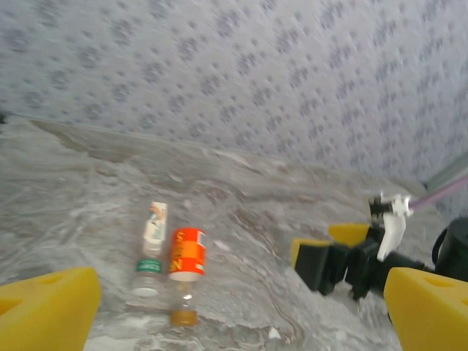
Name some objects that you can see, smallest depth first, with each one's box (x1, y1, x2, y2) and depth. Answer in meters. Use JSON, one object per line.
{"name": "clear plastic bottle", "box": [132, 202, 167, 298], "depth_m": 0.446}
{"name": "orange label bottle", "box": [169, 227, 205, 282], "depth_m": 0.471}
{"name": "clear plastic bottle", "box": [169, 227, 205, 327], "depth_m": 0.471}

